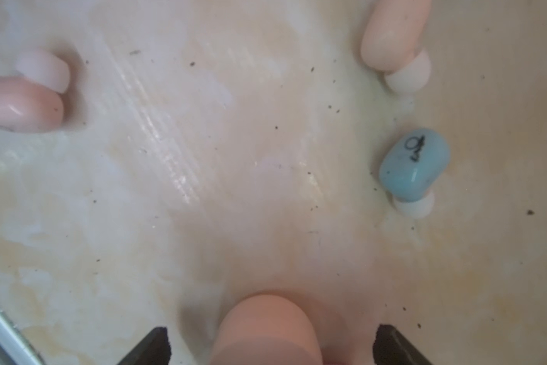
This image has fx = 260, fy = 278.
If the image gets a direction arrow showing which way the blue earbud seen at (415,168) must move to reach the gripper, does it point right or left?
Answer: left
Reading the camera's view from left to right, is the gripper reached before the blue earbud seen at (415,168)?
Answer: yes
